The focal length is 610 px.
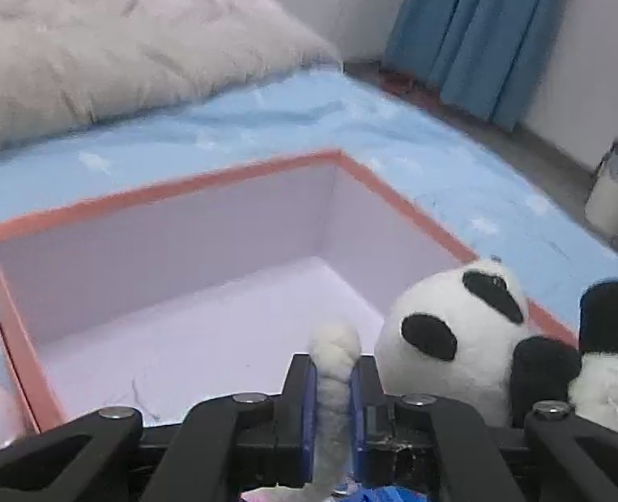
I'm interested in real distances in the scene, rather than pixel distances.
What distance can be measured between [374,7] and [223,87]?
5.381 ft

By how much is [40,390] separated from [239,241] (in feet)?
0.796

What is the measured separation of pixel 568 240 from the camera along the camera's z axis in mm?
717

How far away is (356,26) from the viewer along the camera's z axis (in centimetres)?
221.2

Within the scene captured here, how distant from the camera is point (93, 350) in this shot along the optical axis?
0.435 meters

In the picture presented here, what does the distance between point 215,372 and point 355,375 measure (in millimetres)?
329

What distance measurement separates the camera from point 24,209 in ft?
1.739

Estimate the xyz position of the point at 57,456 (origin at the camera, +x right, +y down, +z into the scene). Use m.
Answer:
(-0.039, 0.032, 0.085)

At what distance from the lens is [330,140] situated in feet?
2.526

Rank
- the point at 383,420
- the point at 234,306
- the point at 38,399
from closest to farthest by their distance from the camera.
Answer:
the point at 383,420, the point at 38,399, the point at 234,306

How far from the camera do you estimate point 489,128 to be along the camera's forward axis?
2318 millimetres

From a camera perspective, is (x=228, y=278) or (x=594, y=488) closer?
(x=594, y=488)

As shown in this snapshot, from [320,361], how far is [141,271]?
0.339 m

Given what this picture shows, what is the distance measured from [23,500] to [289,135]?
708mm

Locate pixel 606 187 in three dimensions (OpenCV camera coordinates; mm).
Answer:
(999, -209, 1864)

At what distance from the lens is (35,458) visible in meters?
0.082

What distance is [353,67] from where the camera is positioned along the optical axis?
2.362 metres

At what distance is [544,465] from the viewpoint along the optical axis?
0.086m

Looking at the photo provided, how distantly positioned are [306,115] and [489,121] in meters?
1.648

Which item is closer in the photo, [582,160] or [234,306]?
[234,306]

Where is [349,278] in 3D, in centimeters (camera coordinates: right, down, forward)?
(3.7, 2.5, 55.0)

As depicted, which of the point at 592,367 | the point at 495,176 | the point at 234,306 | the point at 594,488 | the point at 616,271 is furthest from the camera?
the point at 495,176

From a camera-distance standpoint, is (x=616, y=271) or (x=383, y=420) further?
(x=616, y=271)
